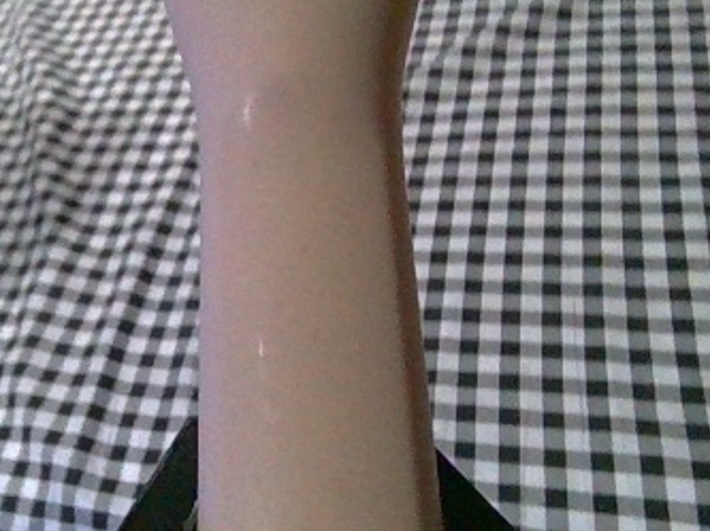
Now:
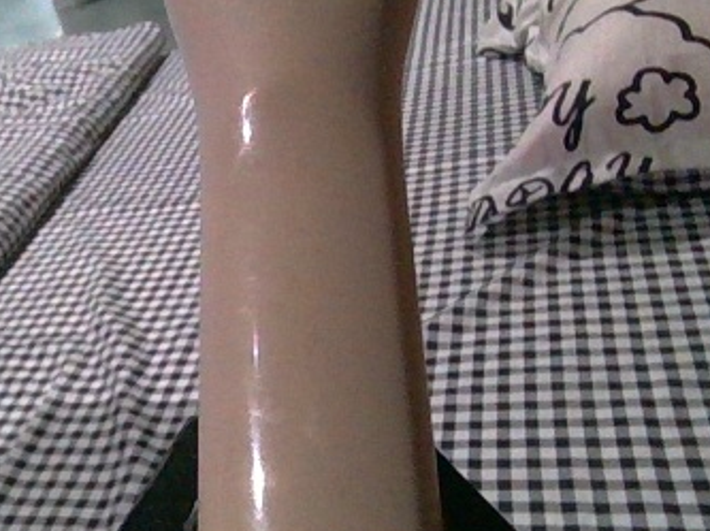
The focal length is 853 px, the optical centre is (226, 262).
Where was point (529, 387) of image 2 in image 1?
[554, 156]
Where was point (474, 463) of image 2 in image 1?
[475, 257]
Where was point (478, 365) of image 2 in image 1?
[489, 125]
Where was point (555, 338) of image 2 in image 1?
[594, 90]
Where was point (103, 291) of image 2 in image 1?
[29, 20]
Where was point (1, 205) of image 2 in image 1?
out of view
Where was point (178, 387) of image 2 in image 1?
[111, 144]
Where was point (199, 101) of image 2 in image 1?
moved
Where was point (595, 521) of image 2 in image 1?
[628, 342]
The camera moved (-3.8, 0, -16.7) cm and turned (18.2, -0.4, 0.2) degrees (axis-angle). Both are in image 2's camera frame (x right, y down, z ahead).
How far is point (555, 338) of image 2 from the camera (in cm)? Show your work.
Match in image 1: (594, 90)
Lens distortion: small
With the camera's turn undone = (594, 90) rotated by (-18.2, 0.4, -0.2) degrees = (596, 362)
Parallax in x = 596 - 555 = 41 px
Pixels from centre = 596 - 226 = 370 px
Depth = (focal length * move right - pixels from centre * move ahead) / parallax = (853 * (-3.8) - 370 * (-16.7)) / 41 = (-3241.4 - (-6179)) / 41 = 2937.6 / 41 = 71.6 cm
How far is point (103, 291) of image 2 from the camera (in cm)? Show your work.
Match in image 1: (29, 20)
Lens distortion: small
With the camera's turn undone = (29, 20) rotated by (-18.2, 0.4, -0.2) degrees = (42, 298)
Parallax in x = 42 - 103 = -61 px
Pixels from centre = 42 - 226 = -184 px
Depth = (focal length * move right - pixels from centre * move ahead) / parallax = (853 * (-3.8) - (-184) * (-16.7)) / (-61) = (-3241.4 - 3072.8) / (-61) = -6314.2 / (-61) = 103.5 cm
